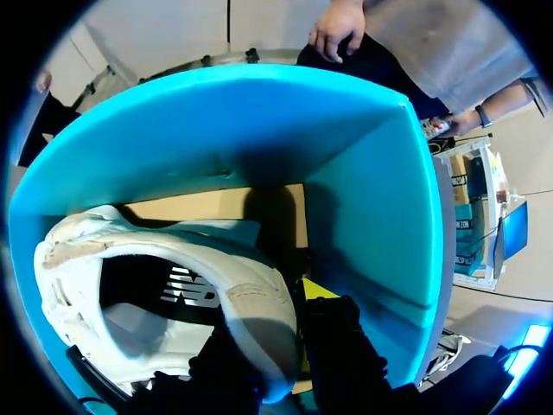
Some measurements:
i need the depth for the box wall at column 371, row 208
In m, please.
0.078m
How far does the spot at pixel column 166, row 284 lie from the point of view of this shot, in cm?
11.2cm
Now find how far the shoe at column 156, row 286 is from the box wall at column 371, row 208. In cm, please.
16.1cm
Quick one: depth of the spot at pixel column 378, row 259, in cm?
7.6cm
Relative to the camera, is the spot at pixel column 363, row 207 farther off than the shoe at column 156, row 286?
No
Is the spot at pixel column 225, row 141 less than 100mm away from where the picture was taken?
Yes
